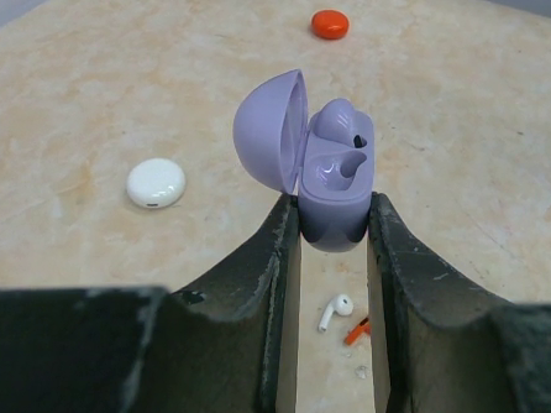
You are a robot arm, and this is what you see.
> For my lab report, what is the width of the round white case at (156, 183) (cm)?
My estimate is 4.9 cm.
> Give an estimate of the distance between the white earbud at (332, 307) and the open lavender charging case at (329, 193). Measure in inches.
It's about 10.3 in.
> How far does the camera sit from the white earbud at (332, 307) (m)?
Approximately 0.364 m.
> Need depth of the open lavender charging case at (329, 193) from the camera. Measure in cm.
The depth is 12.5 cm.
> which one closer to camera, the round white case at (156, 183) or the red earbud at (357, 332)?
That's the red earbud.
